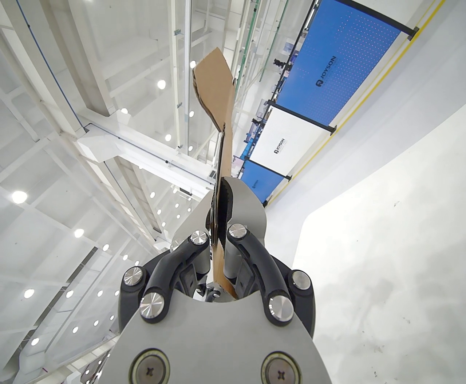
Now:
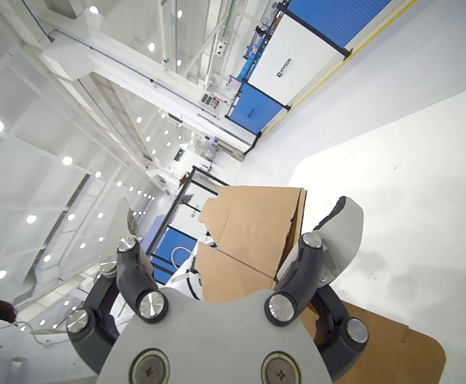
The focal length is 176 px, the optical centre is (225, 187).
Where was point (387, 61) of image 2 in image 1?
[368, 129]
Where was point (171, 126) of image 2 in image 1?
[181, 200]
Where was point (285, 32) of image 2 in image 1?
[276, 120]
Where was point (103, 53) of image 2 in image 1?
[129, 141]
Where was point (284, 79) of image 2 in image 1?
[281, 154]
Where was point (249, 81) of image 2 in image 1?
[250, 158]
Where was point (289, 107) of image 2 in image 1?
[289, 177]
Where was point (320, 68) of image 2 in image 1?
[311, 143]
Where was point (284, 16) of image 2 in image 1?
[273, 109]
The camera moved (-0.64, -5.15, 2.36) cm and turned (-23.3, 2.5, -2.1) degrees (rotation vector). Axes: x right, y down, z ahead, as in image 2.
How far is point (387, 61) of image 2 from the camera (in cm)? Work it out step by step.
In image 1: (368, 129)
Lens distortion: too large to triangulate
Depth by eye ≈ 150.5 cm
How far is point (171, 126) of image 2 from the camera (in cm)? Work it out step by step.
In image 1: (181, 200)
Lens distortion: small
Corrected for the turn = (181, 200) rotated by (23.3, -2.5, 2.1) degrees = (171, 124)
Disparity in y = 124 - 126 = -2 px, too small to triangulate
Depth by eye ≈ 566.6 cm
